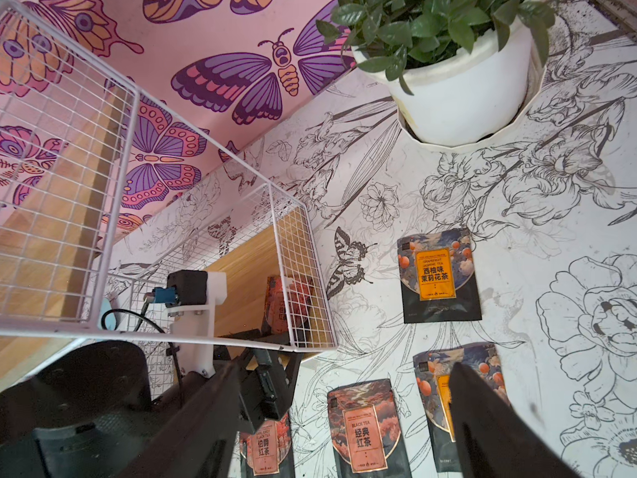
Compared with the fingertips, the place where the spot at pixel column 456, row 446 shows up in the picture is lower.
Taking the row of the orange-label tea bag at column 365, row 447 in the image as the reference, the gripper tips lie above it.
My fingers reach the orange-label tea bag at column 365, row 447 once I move 0.021 metres to the right, 0.228 metres down and 0.097 metres forward.
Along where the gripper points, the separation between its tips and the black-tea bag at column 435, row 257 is 0.194 metres.
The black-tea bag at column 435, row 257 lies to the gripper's right.
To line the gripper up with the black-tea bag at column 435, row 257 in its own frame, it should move 0.097 metres to the right and 0.079 metres down.
